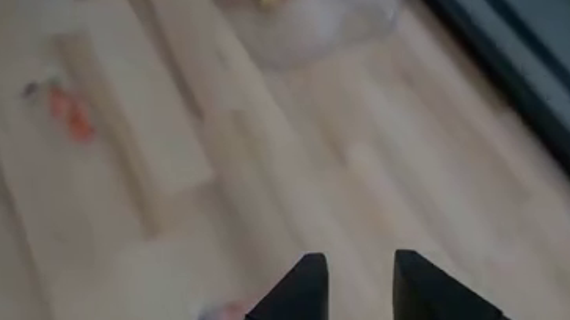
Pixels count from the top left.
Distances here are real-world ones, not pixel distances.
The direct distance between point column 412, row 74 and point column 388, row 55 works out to 2.7 centimetres.
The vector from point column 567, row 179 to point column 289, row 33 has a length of 26.1 centimetres.
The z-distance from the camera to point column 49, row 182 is 36.1 centimetres.
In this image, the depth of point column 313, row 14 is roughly 46.5 centimetres.
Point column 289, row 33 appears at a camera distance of 45.2 centimetres.
